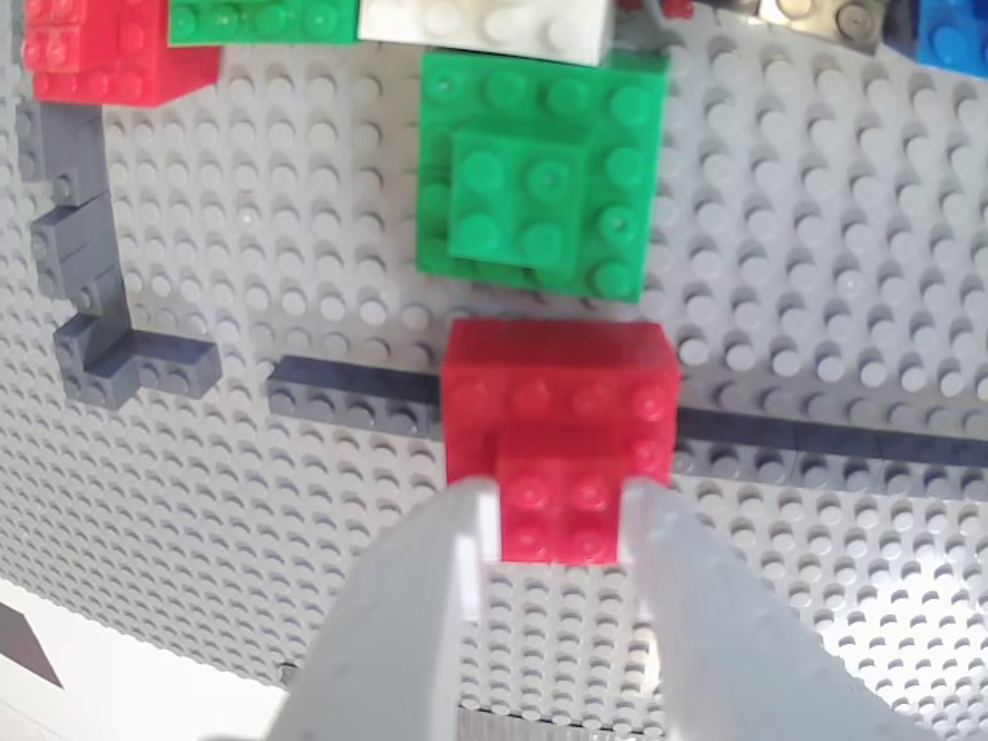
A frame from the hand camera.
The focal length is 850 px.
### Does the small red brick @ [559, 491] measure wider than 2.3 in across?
no

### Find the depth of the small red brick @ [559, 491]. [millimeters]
116 mm

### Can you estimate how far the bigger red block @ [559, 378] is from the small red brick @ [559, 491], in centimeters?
1.6 cm

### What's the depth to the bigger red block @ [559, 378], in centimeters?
12.0 cm

